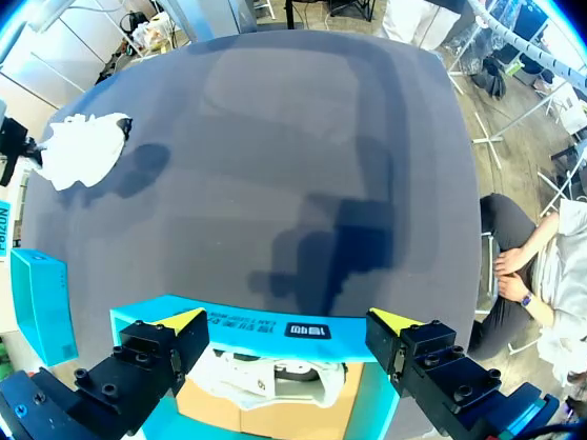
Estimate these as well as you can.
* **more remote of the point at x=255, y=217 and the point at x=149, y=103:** the point at x=149, y=103
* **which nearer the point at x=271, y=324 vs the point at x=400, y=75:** the point at x=271, y=324
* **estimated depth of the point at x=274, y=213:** 35.2 cm
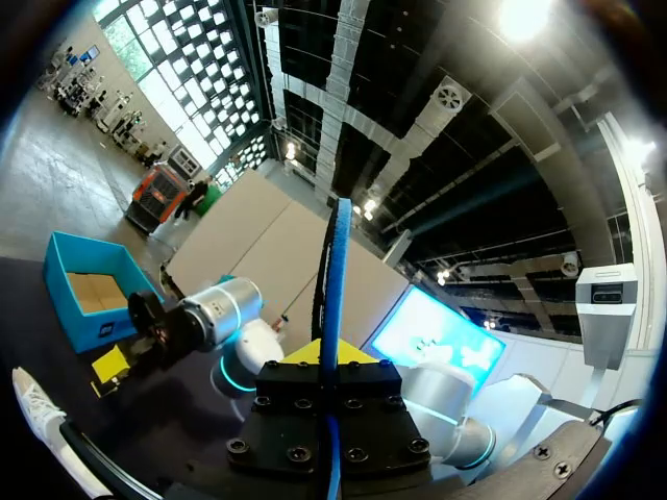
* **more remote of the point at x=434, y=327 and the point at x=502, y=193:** the point at x=502, y=193
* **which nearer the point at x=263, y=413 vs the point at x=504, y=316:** the point at x=263, y=413
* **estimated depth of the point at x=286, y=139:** 821.3 cm
